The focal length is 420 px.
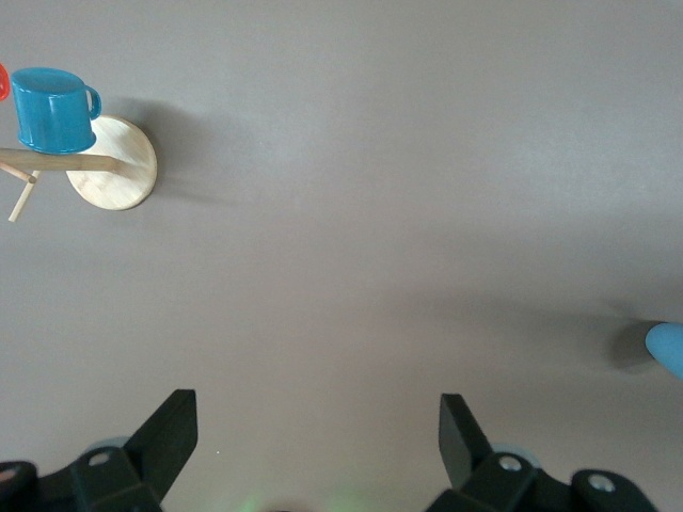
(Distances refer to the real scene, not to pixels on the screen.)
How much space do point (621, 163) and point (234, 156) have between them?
53.7 cm

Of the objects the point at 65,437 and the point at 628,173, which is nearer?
the point at 628,173

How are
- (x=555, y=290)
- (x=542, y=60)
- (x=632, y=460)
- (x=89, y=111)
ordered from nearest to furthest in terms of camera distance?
(x=89, y=111), (x=542, y=60), (x=555, y=290), (x=632, y=460)

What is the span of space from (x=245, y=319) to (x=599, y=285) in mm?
525

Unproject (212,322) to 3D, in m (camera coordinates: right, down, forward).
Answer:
(-0.202, 0.095, 0.633)

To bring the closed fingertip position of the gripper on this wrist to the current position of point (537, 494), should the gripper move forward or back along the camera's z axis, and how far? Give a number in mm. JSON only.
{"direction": "back", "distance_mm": 66}

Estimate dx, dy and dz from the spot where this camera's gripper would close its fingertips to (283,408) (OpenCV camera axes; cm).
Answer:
(-8.8, 17.3, 49.4)

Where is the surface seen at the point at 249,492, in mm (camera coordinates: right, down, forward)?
(-161, 391, 692)

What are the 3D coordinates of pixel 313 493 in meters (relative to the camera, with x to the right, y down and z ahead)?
(-0.053, 0.390, 0.688)

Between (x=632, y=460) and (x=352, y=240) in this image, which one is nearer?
(x=352, y=240)

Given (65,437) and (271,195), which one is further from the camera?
(65,437)

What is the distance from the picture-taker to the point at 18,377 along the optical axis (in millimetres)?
664

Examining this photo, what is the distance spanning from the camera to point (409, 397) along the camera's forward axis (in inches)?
25.42

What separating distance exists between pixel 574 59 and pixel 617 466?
0.619 m

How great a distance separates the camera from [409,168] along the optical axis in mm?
576

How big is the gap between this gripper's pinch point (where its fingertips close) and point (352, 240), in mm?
445

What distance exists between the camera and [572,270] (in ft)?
1.953

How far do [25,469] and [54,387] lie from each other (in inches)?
27.88

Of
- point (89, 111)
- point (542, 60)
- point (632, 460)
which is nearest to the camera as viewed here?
point (89, 111)

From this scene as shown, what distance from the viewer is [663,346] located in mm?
558

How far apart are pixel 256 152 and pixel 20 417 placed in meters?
0.592

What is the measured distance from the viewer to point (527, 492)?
0.096 meters

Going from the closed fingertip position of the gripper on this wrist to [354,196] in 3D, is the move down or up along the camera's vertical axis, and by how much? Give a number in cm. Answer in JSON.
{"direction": "up", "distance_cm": 15.3}

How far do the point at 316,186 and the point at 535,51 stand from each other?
34.0 centimetres

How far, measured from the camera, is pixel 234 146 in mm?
579

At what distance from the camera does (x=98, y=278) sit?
2.054ft

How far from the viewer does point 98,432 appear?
0.680 metres
